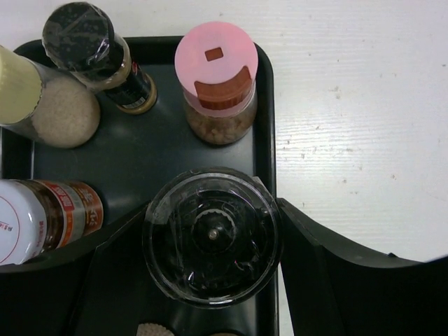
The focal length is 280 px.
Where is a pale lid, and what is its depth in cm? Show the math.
Pixel: (21, 84)
Edge pixels: (20, 120), (21, 57)
Apparent size = sqrt((21 - 20)**2 + (120 - 57)**2) = 63 px
Real size ~ 3.9 cm
Depth = focal length * real size / apparent size = 280 * 3.9 / 63 = 17.3 cm
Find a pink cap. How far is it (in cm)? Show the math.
Pixel: (217, 57)
Edge pixels: (216, 22), (216, 115)
Apparent size = 115 - 22 = 93 px
Real size ~ 5.2 cm
Depth = focal length * real size / apparent size = 280 * 5.2 / 93 = 15.7 cm
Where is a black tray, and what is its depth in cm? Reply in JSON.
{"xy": [136, 153], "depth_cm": 25.7}
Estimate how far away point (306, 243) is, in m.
0.090
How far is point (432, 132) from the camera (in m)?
0.256
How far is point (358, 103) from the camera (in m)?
0.258
